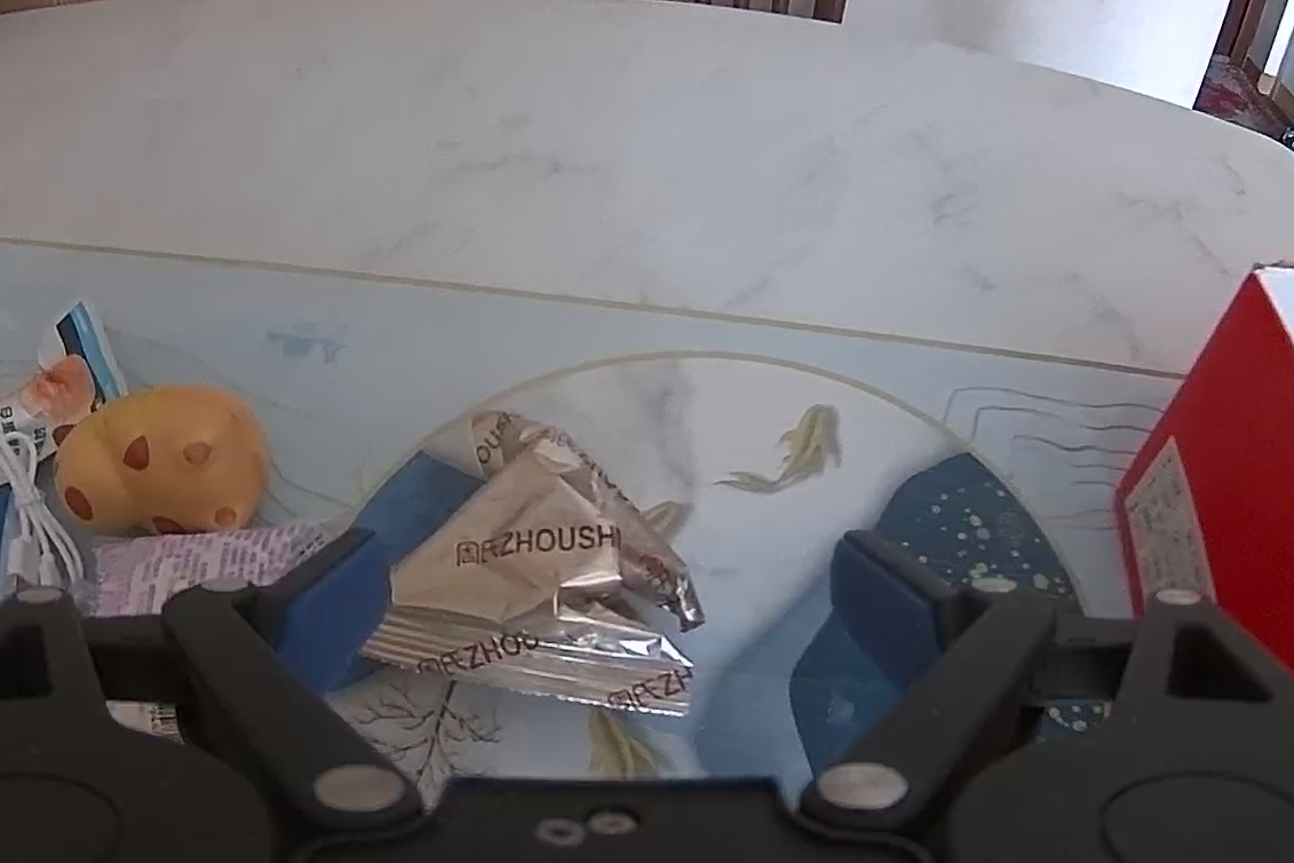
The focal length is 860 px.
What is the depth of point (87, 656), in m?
0.069
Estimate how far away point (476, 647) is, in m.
0.205
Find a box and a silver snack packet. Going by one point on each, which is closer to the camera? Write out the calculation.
Box: at (1277, 462), depth ≈ 17.1 cm
Silver snack packet: at (515, 598), depth ≈ 20.2 cm
Comparison: 17.1 < 20.2
Closer: box
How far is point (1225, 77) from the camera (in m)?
2.239
